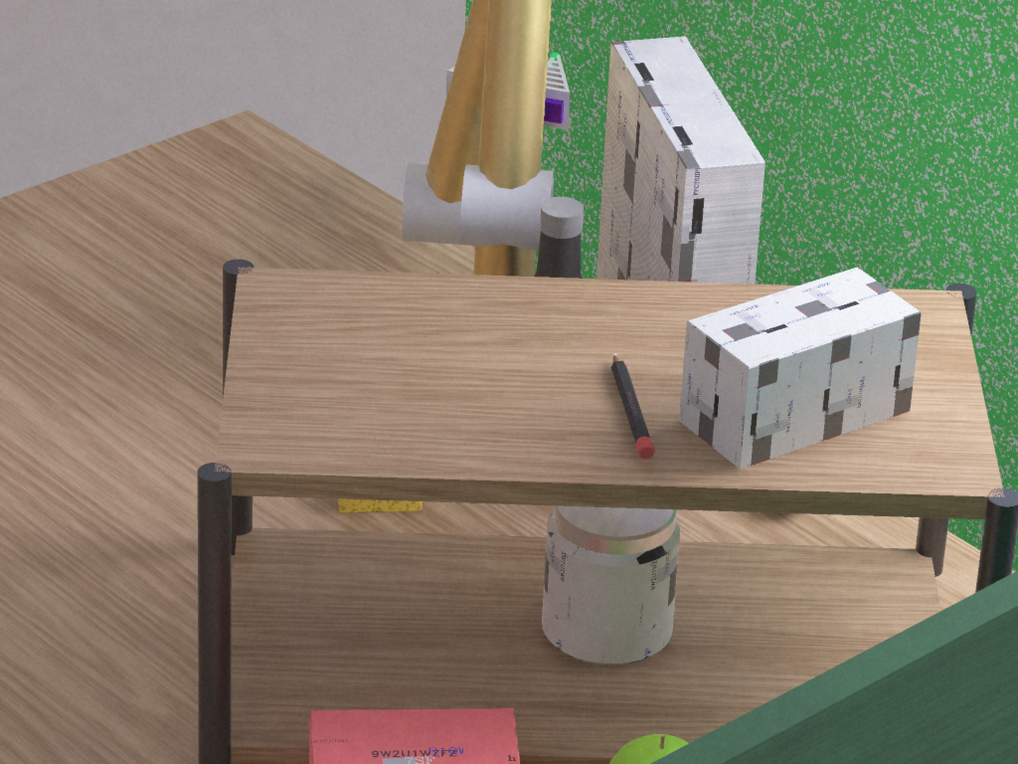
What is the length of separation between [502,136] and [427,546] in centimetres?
30.1

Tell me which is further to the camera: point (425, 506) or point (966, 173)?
point (966, 173)

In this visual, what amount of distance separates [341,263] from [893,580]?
604 millimetres

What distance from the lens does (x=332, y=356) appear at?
244.2 centimetres

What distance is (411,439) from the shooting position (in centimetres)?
236.1

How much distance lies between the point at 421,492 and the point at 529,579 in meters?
0.296

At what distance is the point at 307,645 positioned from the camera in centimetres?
253.1

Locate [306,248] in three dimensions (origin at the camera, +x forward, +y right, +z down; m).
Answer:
(3.025, -0.164, -0.108)

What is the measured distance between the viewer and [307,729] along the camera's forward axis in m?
2.451

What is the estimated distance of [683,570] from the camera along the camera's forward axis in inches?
103.36

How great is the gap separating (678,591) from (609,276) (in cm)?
30.0

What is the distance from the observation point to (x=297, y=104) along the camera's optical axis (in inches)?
197.42

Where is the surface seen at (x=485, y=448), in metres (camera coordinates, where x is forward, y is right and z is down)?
(2.356, -0.015, 0.042)

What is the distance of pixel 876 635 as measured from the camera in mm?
2568

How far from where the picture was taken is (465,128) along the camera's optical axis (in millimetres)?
2752

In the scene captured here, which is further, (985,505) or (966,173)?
(966,173)

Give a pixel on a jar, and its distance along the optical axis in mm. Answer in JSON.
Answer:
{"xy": [610, 582], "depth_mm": 2482}
